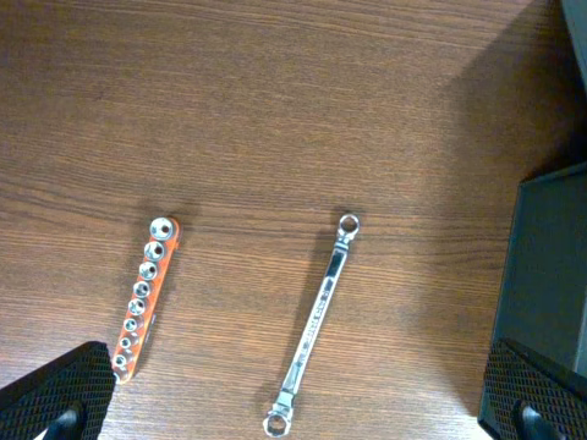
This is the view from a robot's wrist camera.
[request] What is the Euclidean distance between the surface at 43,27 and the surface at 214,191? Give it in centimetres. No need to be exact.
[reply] Roughly 18 centimetres.
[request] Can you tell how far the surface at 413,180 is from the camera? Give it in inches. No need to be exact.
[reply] Roughly 12 inches.
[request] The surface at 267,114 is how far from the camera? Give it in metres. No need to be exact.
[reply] Roughly 0.30 metres.
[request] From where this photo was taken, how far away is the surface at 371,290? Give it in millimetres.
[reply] Roughly 291 millimetres.
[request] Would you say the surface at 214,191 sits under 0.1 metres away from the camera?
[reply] No.
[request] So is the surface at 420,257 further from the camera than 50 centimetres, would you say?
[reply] No.
